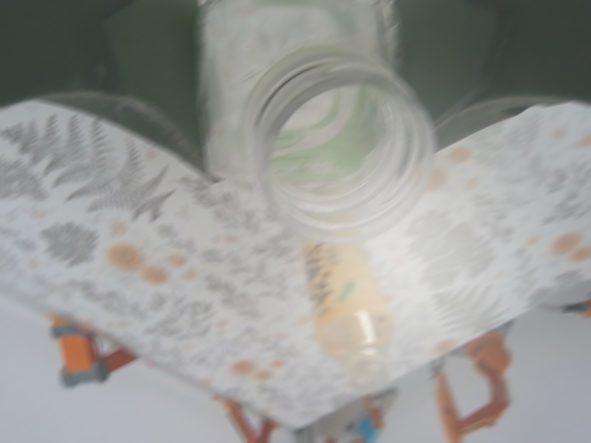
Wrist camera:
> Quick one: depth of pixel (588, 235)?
48.8 centimetres
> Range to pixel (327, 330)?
26.7 centimetres
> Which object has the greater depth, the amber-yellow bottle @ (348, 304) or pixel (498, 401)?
Pixel (498, 401)
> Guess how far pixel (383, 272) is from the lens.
48.2 centimetres
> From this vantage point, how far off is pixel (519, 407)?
55.5 centimetres
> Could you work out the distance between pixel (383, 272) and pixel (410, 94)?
40.9 centimetres
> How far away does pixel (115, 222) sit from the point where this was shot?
39.3 centimetres
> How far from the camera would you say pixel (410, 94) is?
9.6 centimetres
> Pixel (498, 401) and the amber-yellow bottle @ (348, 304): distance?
48.2 centimetres
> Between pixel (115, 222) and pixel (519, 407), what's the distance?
63.3 centimetres
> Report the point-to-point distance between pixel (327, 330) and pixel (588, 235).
44.0 centimetres
